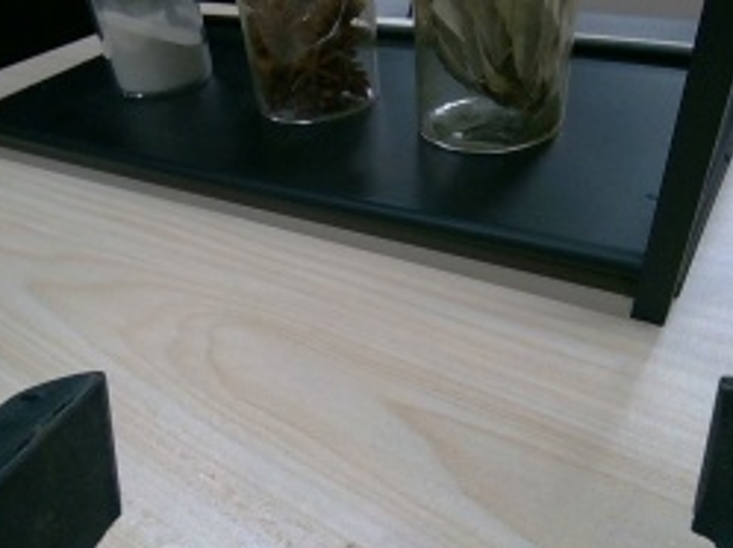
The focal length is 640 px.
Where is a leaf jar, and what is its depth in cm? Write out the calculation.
Position in the image: (493, 45)
Edge pixels: (419, 76), (566, 76)
Size in pixels = 566 - 419 = 147 px
Real size ≈ 6.0 cm
Depth = focal length · real size / size in pixels = 640 · 6.0 / 147 = 26.1 cm
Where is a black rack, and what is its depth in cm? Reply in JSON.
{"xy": [581, 210], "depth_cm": 23.2}
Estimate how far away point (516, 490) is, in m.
0.158
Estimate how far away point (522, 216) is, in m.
0.233
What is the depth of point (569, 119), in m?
0.290
